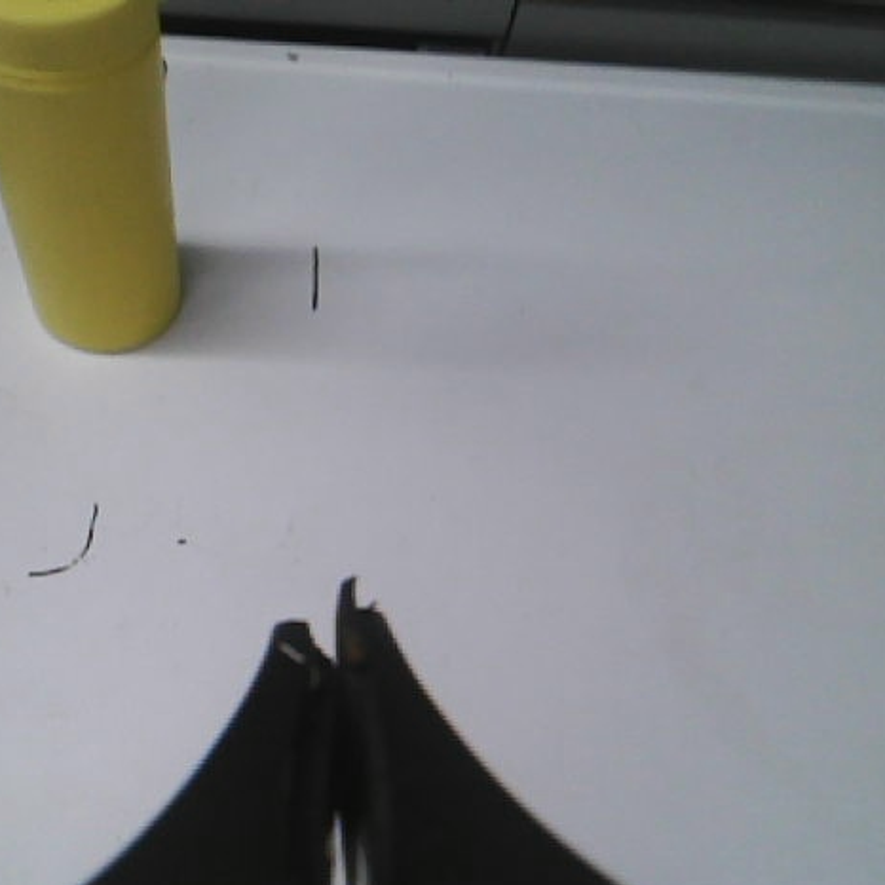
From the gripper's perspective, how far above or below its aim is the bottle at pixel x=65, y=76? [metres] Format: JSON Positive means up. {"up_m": 0.072}
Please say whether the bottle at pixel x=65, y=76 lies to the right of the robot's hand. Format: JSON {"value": false}
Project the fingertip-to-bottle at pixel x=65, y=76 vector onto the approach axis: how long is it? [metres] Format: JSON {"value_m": 0.195}
